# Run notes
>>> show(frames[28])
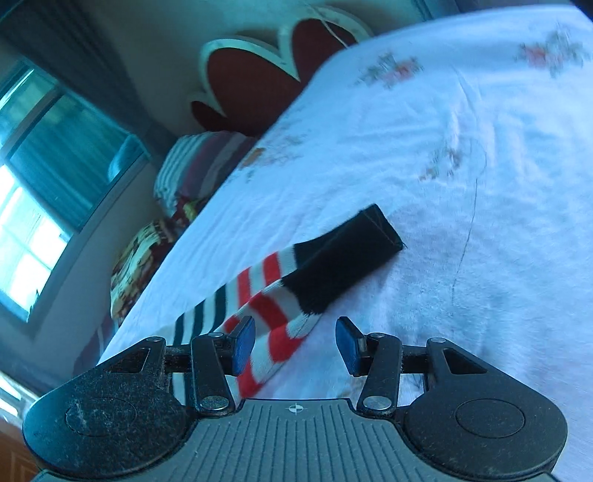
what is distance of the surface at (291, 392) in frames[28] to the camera About 18.1 cm.
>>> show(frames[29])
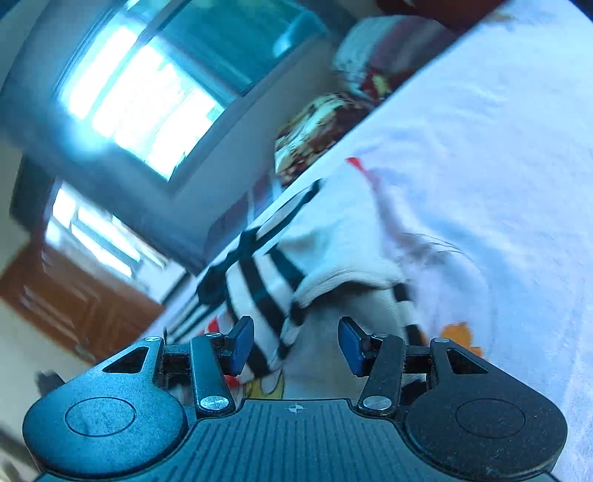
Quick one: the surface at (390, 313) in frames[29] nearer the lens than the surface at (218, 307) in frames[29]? yes
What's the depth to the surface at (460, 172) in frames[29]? The depth is 20.4 cm.
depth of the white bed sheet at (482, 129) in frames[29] Roughly 20.3 cm from the viewpoint.
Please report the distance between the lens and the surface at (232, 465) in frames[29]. The camera is 3.9 cm from the surface at (232, 465) in frames[29].
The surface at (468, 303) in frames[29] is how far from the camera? Somewhere near 14.7 cm.
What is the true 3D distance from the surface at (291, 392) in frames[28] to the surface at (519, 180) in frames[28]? Best guess: 23.3 cm.
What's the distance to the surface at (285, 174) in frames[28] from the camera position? Roughly 38.1 cm from the viewpoint.
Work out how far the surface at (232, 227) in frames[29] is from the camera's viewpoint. 162.4 cm or so.
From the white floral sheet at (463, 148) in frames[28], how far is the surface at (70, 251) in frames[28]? They're about 208.0 cm apart.
